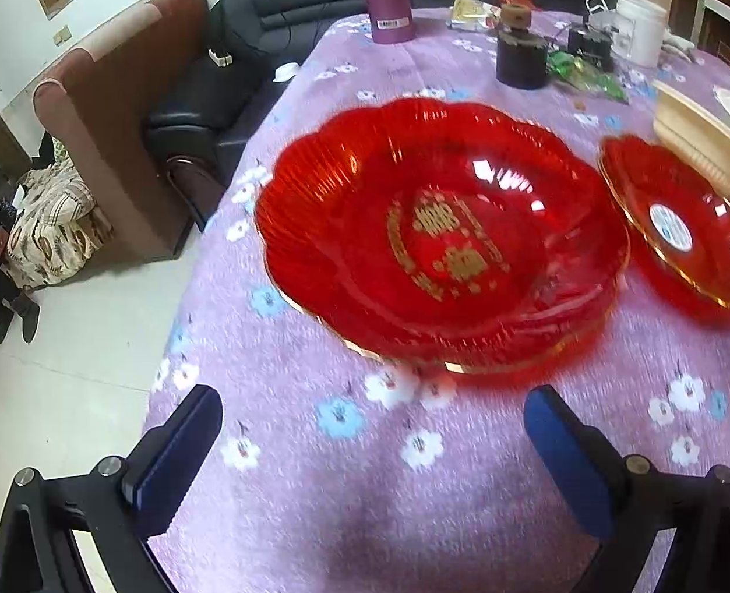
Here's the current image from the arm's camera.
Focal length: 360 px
Locate a white sticker with one point. It may not be in the frame, in which case answer 'skip'.
Answer:
679,223
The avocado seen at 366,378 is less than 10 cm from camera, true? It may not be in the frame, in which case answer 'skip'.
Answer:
skip
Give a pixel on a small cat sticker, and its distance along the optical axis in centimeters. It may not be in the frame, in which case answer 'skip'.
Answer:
skip
Find a dark jar. Give the pixel, then the depth in centimeters. It may not be in the frame, in which case answer 'skip'.
Answer:
518,51, 28 cm
